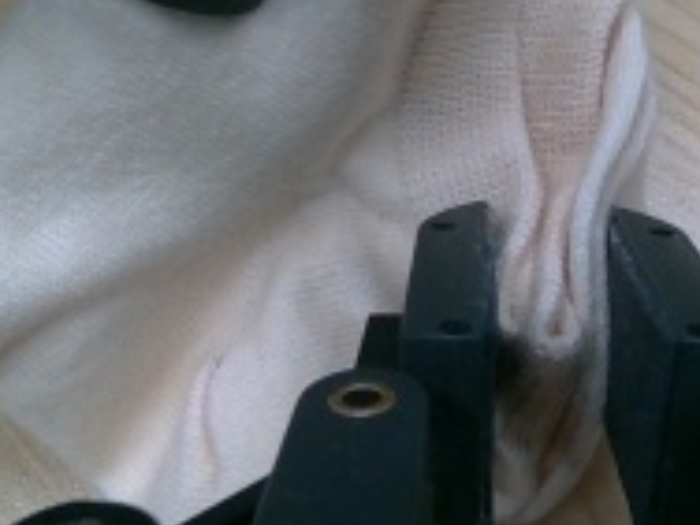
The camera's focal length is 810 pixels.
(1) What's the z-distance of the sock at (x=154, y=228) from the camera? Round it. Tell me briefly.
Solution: From the lens, the sock at (x=154, y=228) is about 9 centimeters away.
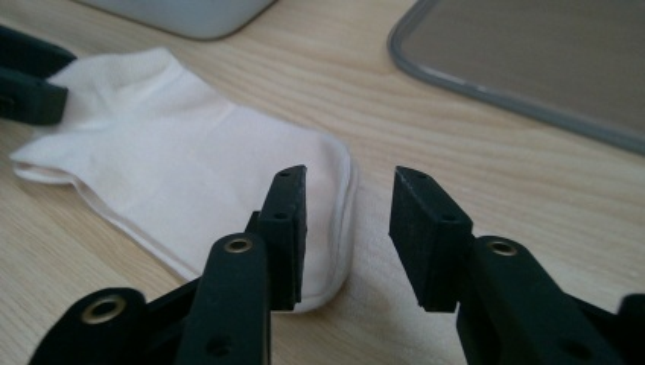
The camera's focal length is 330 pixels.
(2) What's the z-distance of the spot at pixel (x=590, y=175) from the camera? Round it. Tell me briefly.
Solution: From the lens, the spot at pixel (x=590, y=175) is about 15 centimeters away.
